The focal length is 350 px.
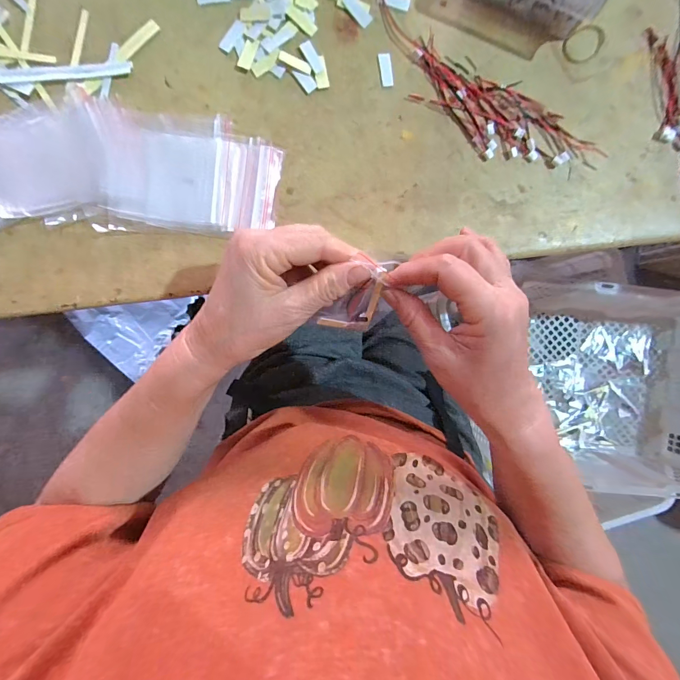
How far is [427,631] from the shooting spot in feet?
0.598

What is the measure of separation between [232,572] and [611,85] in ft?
1.646

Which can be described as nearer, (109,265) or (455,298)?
(455,298)

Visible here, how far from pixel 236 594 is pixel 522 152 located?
1.305 ft

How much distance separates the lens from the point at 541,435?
0.755 feet

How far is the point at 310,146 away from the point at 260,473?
27.7 cm

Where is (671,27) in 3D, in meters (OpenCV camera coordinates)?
(0.305, -0.288, 0.324)

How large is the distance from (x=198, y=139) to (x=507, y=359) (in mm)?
295

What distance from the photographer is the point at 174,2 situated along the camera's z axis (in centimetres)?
29.3

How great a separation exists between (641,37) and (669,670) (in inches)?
19.67

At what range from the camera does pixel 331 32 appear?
0.990ft

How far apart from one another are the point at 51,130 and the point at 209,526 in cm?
32.9

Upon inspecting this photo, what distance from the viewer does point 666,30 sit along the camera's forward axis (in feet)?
1.063

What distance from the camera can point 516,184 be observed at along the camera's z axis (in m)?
0.318

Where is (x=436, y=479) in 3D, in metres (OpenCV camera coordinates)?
(0.080, 0.116, 0.294)

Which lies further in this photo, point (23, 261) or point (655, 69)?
point (655, 69)

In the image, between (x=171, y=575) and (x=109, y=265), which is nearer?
(x=171, y=575)

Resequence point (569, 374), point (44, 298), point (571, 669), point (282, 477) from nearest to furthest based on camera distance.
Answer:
point (571, 669) → point (282, 477) → point (44, 298) → point (569, 374)

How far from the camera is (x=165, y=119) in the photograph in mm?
294

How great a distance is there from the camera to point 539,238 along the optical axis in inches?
12.57

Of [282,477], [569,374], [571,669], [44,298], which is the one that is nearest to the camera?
[571,669]

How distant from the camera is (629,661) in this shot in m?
0.213

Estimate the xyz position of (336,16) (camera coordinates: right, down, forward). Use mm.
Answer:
(-3, -277, 301)
